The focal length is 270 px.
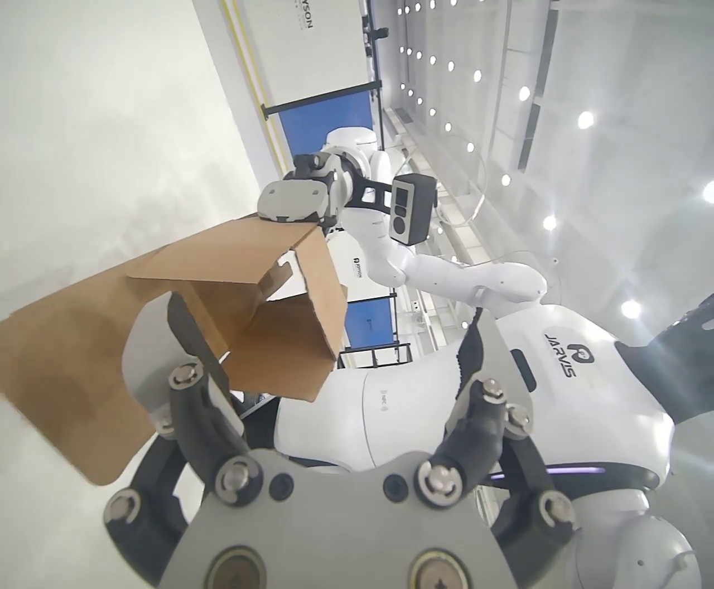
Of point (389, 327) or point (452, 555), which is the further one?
point (389, 327)

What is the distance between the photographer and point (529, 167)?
4.84 metres

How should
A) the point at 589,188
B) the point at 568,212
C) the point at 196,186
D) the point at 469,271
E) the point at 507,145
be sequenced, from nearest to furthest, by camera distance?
the point at 196,186, the point at 469,271, the point at 589,188, the point at 568,212, the point at 507,145

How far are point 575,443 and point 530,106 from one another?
6.13 metres

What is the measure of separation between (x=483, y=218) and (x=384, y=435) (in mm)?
6893

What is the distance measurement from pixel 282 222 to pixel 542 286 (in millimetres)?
577

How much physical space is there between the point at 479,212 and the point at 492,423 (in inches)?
288.95

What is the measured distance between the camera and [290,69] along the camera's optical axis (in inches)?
94.10

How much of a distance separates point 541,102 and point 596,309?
3515 millimetres

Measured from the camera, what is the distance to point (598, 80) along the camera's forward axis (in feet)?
10.71

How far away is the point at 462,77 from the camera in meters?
5.46

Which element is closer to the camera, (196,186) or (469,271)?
(196,186)

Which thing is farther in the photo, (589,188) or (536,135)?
(536,135)

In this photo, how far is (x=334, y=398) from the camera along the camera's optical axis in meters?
0.51

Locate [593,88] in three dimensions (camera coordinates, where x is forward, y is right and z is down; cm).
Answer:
(337.6, 356.7, -298.4)

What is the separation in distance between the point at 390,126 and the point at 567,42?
14.326ft

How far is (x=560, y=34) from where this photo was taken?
3.44 metres

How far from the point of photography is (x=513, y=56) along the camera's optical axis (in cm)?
425.9

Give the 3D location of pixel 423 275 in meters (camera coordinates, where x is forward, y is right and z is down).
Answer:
(0.582, 0.179, -0.052)

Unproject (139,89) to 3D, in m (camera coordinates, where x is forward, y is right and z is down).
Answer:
(0.294, -0.239, -0.250)

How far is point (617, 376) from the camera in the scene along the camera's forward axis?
33.3 centimetres

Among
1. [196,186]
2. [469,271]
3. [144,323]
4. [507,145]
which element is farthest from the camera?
[507,145]

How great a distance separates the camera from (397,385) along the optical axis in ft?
1.60
